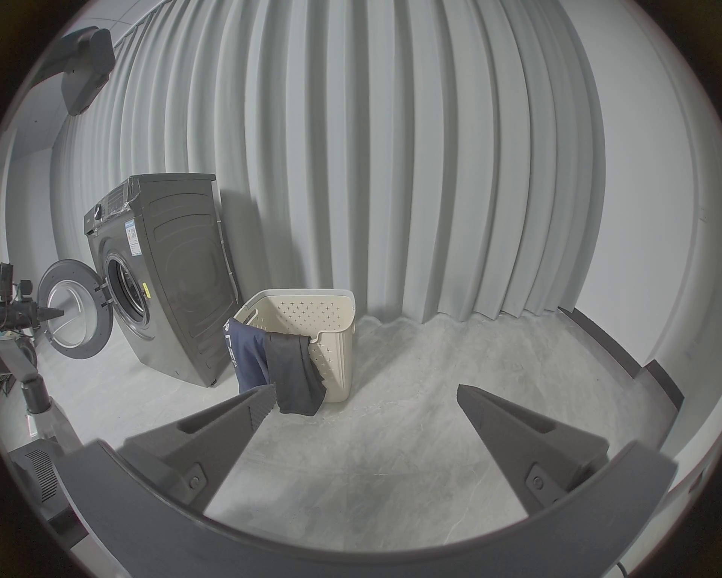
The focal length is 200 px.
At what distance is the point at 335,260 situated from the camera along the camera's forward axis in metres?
0.989

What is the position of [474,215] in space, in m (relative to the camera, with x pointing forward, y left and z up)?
(0.837, -0.548, 0.355)

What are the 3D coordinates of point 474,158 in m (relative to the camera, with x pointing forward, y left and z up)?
(0.724, -0.527, 0.604)

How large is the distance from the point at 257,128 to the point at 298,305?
0.818 metres

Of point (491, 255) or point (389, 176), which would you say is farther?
point (491, 255)

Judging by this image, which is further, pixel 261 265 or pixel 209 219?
pixel 261 265

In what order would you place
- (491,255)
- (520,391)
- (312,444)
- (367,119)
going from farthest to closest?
(491,255), (367,119), (520,391), (312,444)

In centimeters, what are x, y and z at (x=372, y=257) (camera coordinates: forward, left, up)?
(98.3, -5.6, 16.0)

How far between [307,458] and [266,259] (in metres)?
0.877

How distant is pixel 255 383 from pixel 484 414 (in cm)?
64.4

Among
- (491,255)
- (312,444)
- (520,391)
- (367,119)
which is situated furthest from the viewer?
(491,255)

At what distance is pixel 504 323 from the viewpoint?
1060 millimetres

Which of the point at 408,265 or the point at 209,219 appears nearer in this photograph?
the point at 209,219

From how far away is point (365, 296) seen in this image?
42.75 inches

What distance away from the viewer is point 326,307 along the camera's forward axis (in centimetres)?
74.6

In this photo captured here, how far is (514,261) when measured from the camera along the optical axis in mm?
900

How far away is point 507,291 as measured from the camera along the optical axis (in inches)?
41.12

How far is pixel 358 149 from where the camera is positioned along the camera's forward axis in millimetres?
737

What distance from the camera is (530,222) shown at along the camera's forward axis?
0.809m

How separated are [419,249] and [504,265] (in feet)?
1.652

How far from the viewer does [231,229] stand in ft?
2.842

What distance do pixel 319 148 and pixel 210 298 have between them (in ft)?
2.632

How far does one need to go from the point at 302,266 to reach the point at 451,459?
103.5cm
